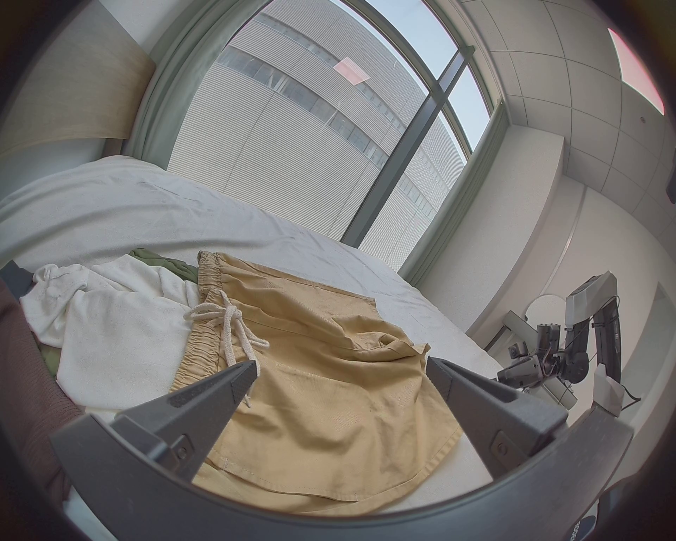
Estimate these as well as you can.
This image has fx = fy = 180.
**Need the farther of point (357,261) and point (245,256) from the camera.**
point (357,261)

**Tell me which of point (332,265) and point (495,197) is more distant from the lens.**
point (495,197)

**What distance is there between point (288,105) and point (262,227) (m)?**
0.841 m

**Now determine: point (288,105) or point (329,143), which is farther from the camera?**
point (329,143)

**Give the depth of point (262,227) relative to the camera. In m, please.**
0.656 m

